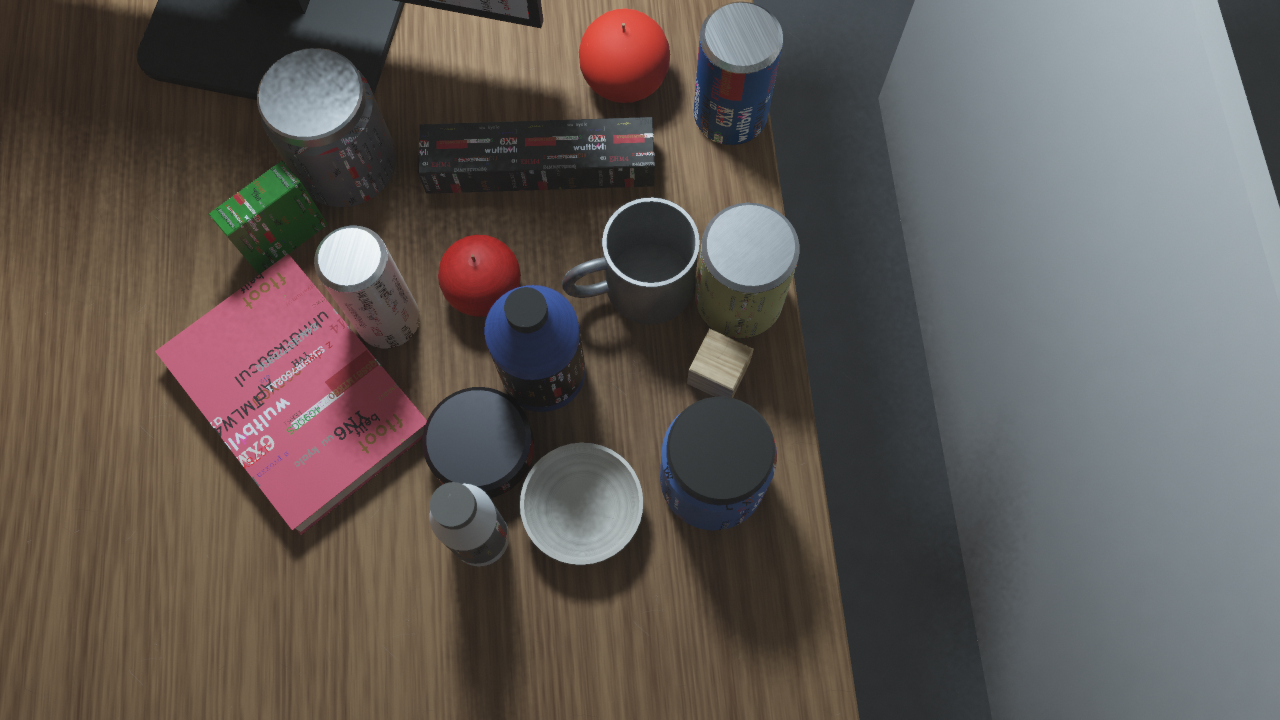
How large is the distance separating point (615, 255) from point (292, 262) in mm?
268

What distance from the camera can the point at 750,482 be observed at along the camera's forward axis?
78.8cm

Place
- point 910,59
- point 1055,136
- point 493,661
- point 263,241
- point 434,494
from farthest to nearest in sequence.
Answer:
point 910,59, point 1055,136, point 263,241, point 493,661, point 434,494

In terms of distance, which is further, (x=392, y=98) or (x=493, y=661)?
(x=392, y=98)

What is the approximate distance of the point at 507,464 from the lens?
34.01 inches

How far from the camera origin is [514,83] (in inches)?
39.73

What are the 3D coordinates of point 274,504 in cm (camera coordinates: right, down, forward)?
(-28.2, 11.2, 86.6)

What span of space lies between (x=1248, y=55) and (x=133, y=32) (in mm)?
1669

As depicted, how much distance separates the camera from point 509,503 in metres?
0.890

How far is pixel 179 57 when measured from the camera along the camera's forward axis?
39.64 inches

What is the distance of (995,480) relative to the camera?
1.403m

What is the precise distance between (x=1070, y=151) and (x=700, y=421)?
540 mm

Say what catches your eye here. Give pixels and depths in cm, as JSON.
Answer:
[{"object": "block", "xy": [719, 365], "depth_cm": 88.4}, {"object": "box", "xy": [269, 217], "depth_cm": 89.6}]

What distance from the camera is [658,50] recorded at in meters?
0.949

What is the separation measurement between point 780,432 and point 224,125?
0.560 m

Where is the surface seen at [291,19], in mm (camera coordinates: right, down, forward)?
(-317, -310, 1019)

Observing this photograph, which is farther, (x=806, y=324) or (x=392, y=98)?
(x=806, y=324)

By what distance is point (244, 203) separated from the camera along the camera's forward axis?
88.4 centimetres
